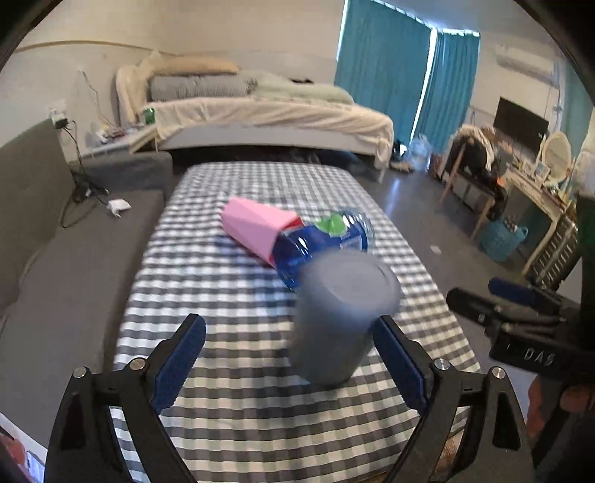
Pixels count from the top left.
Q1. What distance separates the checked cloth at [231, 282] from the camera? Answer in cm.
A1. 24.9 cm

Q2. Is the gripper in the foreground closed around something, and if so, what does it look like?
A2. It seems to be closing around a grey, rounded container that looks blurry.

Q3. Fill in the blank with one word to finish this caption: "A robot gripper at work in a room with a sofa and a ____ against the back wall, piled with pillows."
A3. bed

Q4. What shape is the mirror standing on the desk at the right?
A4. The mirror is oval.

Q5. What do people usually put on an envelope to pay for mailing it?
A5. a postage stamp

